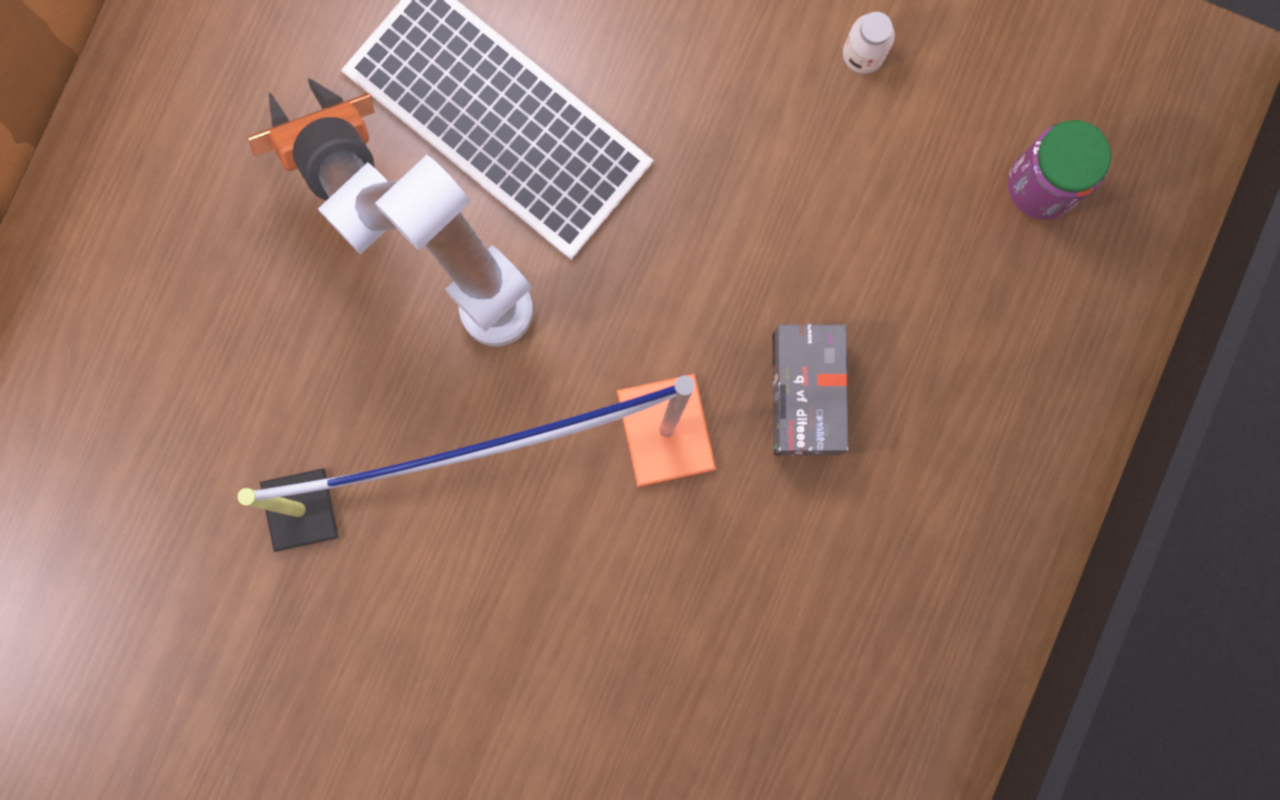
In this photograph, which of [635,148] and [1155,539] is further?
[635,148]

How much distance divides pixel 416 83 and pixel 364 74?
0.174 ft

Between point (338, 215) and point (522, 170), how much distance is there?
0.311 metres

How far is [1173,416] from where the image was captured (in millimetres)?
1848

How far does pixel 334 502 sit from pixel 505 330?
0.242m

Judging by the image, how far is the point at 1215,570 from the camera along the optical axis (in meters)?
2.769

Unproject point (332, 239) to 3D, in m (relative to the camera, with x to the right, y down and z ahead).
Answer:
(-0.309, -0.161, 1.962)

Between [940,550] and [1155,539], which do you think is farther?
[940,550]

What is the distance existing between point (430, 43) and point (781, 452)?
0.543 meters

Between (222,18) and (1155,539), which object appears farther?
(222,18)

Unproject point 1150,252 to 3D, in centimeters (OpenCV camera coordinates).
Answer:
(51.7, -14.9, 197.6)

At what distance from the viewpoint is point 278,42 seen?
1.980 metres

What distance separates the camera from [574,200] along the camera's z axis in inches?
77.01

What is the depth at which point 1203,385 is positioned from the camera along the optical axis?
1797 mm

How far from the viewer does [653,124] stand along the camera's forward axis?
197.9cm

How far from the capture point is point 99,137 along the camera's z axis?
196.7 cm

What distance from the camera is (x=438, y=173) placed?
1.622 metres
